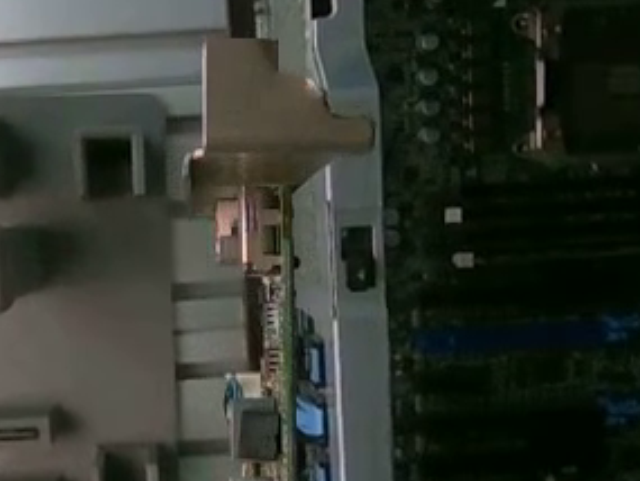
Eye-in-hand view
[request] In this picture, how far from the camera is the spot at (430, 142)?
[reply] 16.8 inches.
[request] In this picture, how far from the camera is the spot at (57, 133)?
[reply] 16.5 inches.
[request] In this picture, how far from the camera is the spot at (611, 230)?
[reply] 17.4 inches.
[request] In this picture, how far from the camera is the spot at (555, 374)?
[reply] 17.4 inches.
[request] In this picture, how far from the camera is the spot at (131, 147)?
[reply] 15.2 inches.
